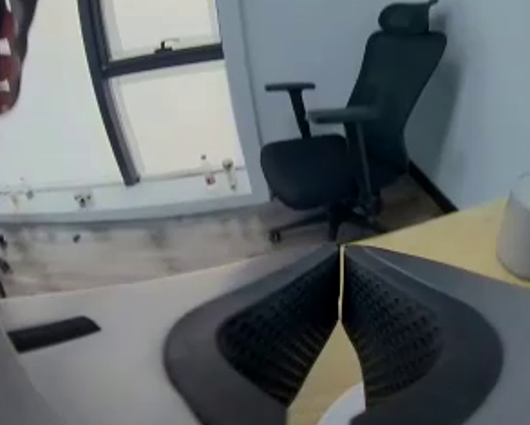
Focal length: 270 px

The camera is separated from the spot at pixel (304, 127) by 1.35 m.
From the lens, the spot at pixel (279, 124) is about 1.52 m away.
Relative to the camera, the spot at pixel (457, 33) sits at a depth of 0.76 m.
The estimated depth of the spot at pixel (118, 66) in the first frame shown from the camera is 1.63 m.
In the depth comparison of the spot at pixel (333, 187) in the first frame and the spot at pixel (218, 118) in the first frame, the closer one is the spot at pixel (333, 187) in the first frame.
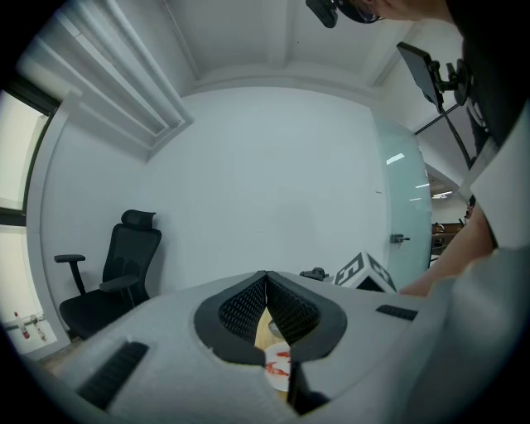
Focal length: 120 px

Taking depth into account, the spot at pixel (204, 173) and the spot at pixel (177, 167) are 0.33 m apart.
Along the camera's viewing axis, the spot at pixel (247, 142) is 1.01 m out.
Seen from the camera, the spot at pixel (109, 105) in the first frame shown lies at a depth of 1.79 m.
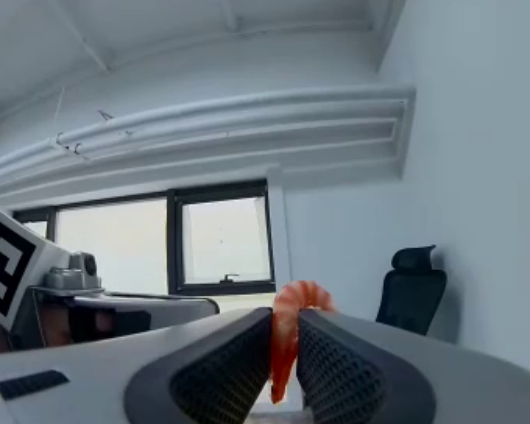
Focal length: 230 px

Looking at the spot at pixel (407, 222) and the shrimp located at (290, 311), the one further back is the spot at pixel (407, 222).
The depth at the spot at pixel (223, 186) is 2.12 m.
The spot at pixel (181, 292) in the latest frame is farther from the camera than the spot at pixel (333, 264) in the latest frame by 0.41 m.
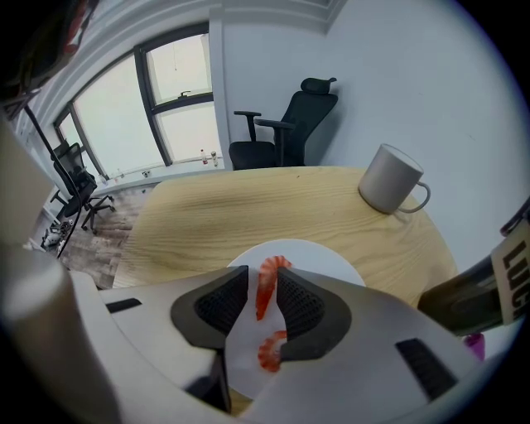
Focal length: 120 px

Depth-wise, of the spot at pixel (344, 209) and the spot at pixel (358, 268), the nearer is the spot at pixel (358, 268).
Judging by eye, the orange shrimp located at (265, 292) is 0.10 m from the camera.
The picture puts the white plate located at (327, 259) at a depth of 0.12 m.
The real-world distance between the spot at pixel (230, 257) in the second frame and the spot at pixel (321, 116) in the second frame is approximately 1.56 m.
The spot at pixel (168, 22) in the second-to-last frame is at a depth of 1.87 m.
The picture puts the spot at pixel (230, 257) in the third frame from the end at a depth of 0.92 m.
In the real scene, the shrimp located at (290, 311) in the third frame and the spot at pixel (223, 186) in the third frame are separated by 2.07 m, point to point.
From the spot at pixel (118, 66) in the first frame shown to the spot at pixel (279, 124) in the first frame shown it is 1.17 m.
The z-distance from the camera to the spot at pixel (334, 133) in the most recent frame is 0.91 m.
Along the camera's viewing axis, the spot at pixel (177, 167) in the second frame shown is 1.01 m out.
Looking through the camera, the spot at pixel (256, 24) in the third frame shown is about 1.98 m away.
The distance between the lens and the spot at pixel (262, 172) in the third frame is 1.90 m.
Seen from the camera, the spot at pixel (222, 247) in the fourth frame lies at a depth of 0.14 m.
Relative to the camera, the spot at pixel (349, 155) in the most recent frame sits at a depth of 0.79 m.
